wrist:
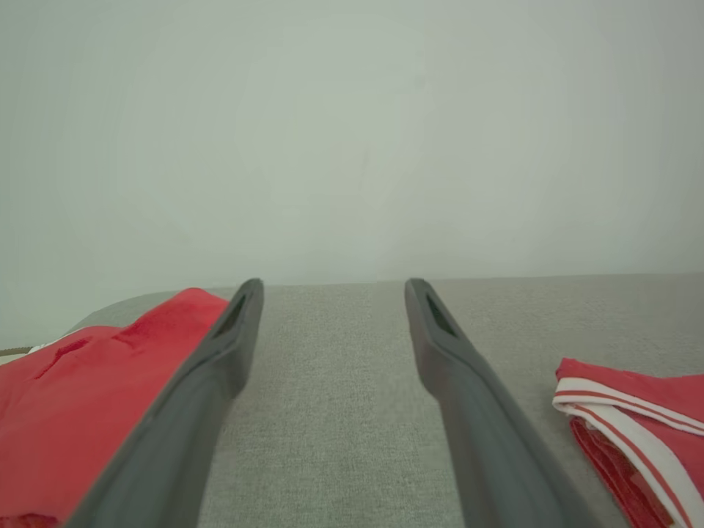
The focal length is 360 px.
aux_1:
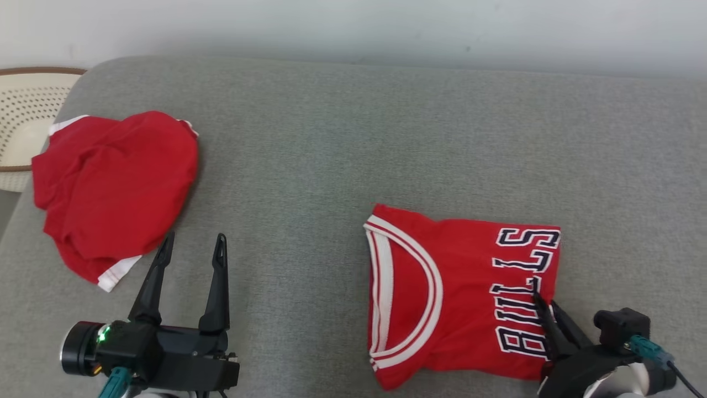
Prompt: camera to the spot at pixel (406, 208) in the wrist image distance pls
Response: Around 56.7 centimetres.

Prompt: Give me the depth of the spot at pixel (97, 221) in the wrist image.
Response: Around 54.0 centimetres.

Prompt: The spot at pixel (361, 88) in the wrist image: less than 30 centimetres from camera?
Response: No.

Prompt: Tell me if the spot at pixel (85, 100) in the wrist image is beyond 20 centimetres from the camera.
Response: Yes.

